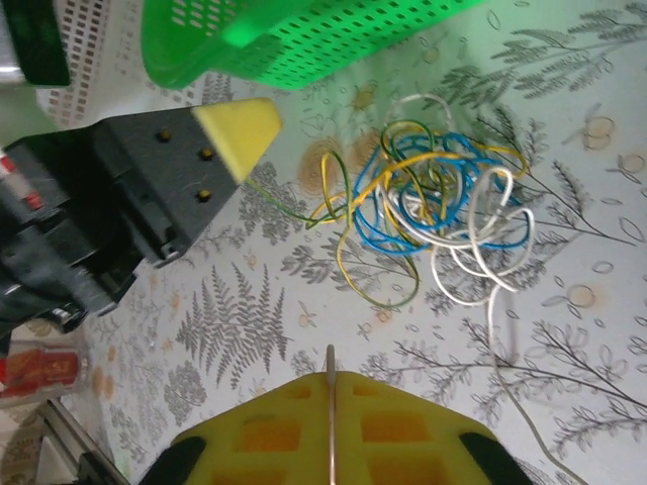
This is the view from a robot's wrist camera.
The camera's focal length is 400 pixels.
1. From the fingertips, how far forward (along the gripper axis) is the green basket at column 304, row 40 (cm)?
About 17.1 centimeters
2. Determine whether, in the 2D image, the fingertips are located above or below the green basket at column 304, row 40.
Below
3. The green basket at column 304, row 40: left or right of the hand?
Left
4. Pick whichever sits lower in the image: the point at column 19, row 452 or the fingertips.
The point at column 19, row 452
